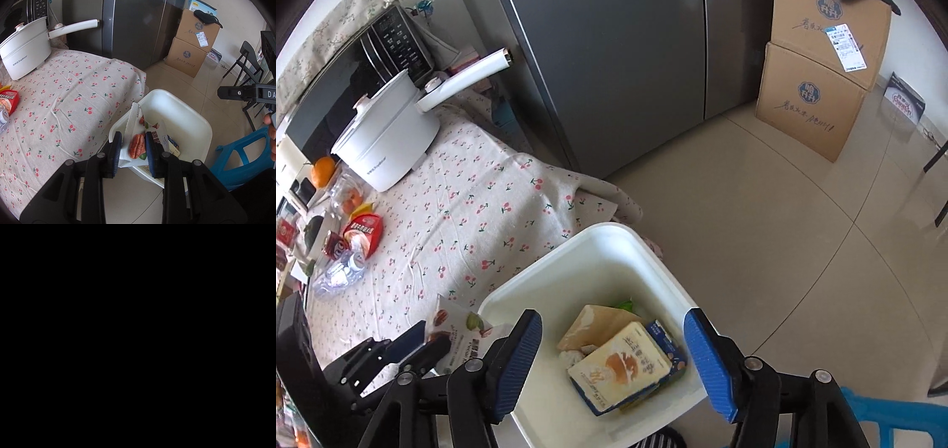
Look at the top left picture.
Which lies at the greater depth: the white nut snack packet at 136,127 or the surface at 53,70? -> The farther one is the surface at 53,70.
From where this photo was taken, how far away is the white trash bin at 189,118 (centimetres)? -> The white trash bin at 189,118 sits about 29.4 cm away.
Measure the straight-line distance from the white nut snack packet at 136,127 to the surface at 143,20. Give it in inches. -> 21.5 in
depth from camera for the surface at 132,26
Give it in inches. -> Roughly 15.0 in.
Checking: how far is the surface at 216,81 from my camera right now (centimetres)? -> Estimated at 100.5 cm.
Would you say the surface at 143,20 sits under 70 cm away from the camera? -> yep
